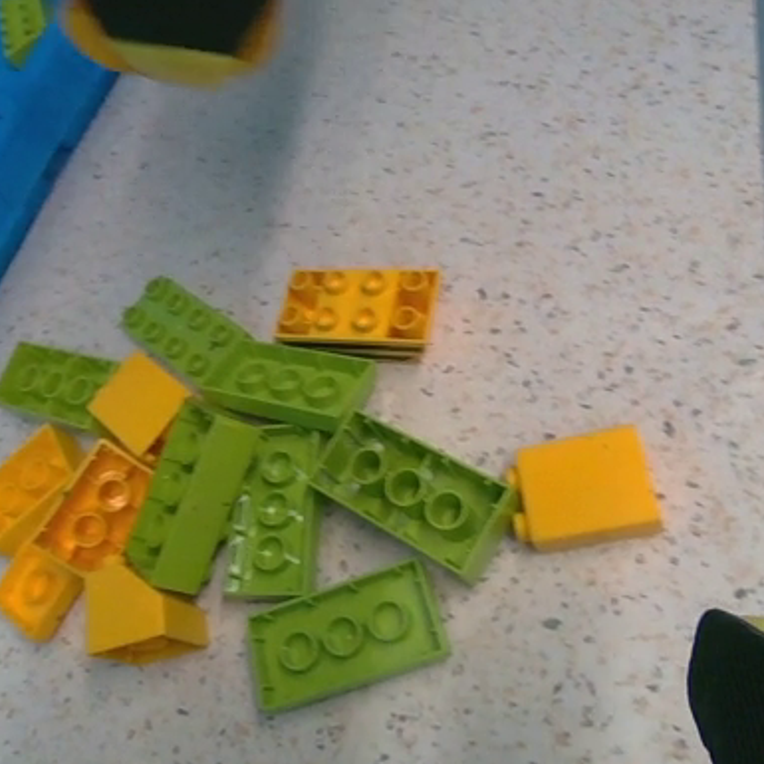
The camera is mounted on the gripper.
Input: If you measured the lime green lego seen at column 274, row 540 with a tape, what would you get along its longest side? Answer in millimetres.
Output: 64 millimeters
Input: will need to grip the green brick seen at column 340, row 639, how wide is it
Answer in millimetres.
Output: 33 millimeters
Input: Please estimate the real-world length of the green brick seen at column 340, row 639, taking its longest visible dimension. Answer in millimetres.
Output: 66 millimeters
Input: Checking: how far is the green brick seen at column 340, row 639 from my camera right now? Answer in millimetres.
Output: 253 millimeters
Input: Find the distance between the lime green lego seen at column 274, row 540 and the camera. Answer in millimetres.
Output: 278 millimeters
